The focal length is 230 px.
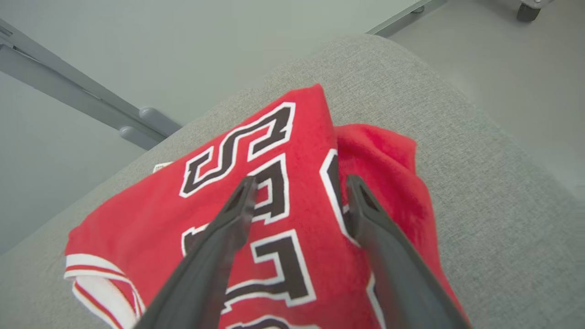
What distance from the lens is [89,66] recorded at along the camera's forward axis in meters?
0.394

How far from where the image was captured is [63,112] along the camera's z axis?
42.9cm

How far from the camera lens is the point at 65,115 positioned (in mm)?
436

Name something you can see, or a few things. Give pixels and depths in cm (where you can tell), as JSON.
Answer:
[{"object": "garment", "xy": [273, 219]}, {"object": "metal rail", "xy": [68, 92], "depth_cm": 40.8}]

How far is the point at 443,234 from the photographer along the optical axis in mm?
133

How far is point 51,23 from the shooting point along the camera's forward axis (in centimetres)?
32.2

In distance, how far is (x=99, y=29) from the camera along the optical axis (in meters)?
0.359

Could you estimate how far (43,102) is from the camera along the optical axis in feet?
1.310

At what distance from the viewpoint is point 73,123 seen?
1.486ft
